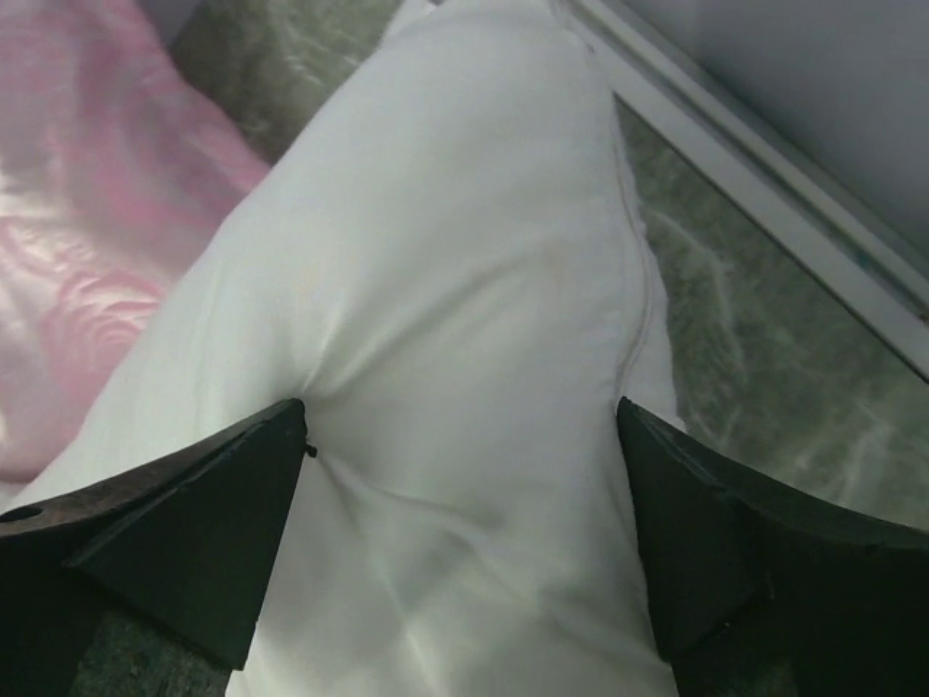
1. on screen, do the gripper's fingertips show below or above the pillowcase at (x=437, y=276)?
In the picture, the gripper's fingertips are below the pillowcase at (x=437, y=276).
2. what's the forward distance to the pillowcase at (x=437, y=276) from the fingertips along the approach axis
3 centimeters forward.
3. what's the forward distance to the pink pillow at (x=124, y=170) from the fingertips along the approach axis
24 centimeters forward.
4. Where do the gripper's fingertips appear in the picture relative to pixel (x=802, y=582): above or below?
In the picture, the gripper's fingertips are above pixel (x=802, y=582).
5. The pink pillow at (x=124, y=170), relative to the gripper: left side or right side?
Left, judging by the image.
